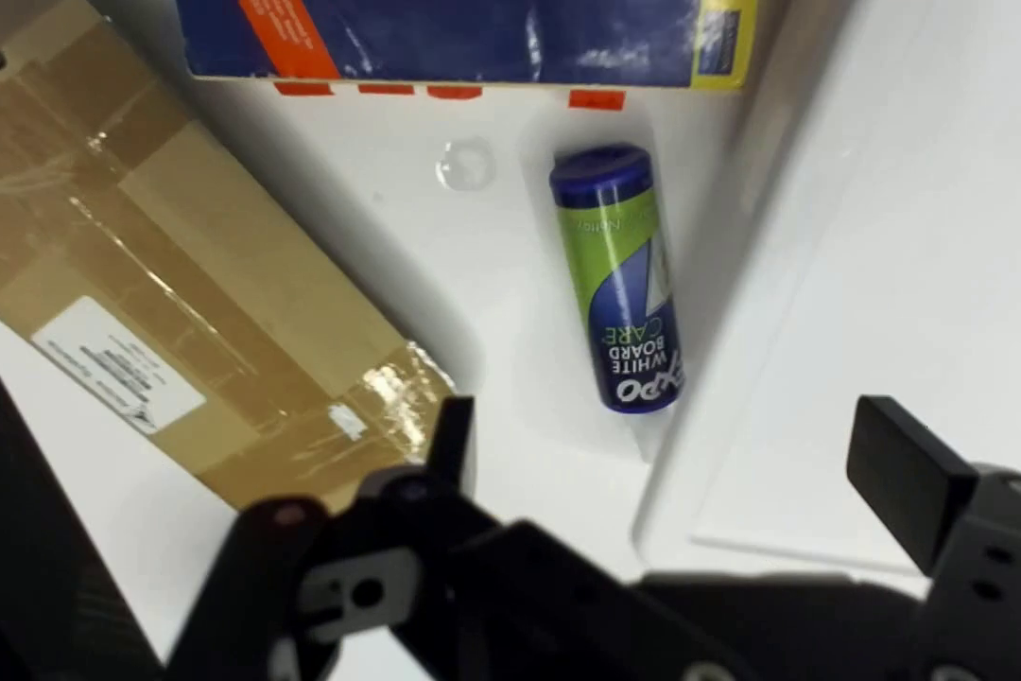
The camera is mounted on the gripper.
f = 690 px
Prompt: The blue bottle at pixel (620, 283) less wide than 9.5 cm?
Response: yes

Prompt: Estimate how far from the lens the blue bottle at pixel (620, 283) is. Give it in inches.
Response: approximately 14.3 in

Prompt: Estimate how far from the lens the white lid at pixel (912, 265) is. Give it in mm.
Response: approximately 268 mm

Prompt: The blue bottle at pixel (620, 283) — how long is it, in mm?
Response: approximately 153 mm

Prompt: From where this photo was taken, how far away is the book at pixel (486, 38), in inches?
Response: approximately 11.7 in

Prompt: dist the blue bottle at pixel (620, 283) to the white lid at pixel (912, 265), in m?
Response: approximately 0.138 m

